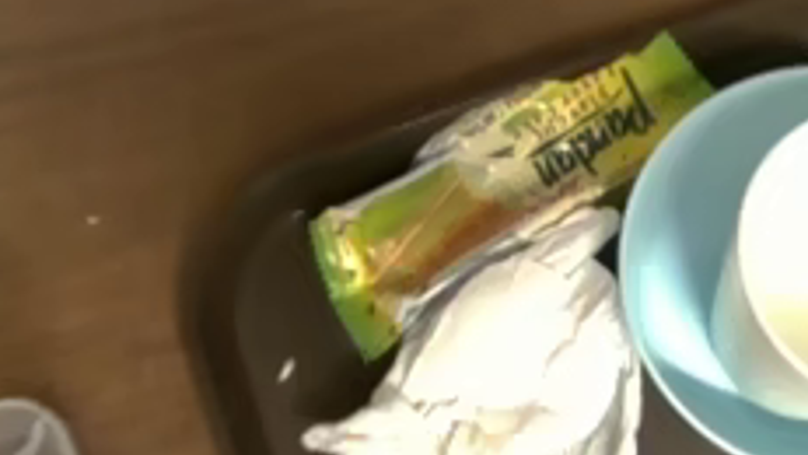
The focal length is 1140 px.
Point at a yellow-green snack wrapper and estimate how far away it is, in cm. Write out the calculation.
Pixel: (540, 152)
Opposite edges: (329, 299), (683, 54)
Size in pixels = √((683 - 329)² + (299 - 54)²) = 431 px
Physical size ≈ 13.7 cm
Depth = focal length × physical size / size in pixels = 1140 × 13.7 / 431 = 36.2 cm
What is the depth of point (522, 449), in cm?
32.9
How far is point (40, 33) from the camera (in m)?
0.39
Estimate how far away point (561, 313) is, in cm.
33.0
